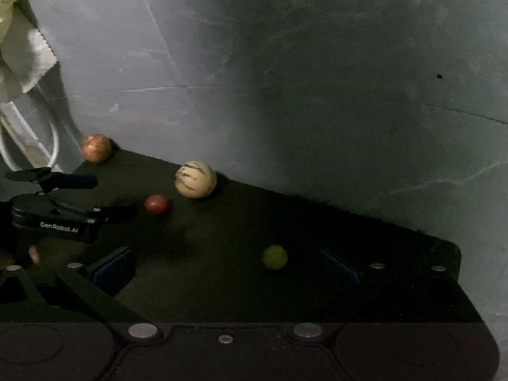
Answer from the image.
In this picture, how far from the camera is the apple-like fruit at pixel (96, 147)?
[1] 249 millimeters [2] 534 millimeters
[2] 534 millimeters

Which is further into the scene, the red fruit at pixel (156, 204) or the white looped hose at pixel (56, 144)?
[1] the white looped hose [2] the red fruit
[1] the white looped hose

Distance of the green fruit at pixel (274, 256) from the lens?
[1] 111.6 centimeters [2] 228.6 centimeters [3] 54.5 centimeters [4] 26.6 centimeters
[4] 26.6 centimeters

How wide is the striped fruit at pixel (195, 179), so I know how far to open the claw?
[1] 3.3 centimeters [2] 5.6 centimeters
[2] 5.6 centimeters

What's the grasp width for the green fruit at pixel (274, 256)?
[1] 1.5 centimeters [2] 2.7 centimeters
[2] 2.7 centimeters

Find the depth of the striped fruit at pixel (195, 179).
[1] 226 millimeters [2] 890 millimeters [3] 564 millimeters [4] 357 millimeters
[4] 357 millimeters

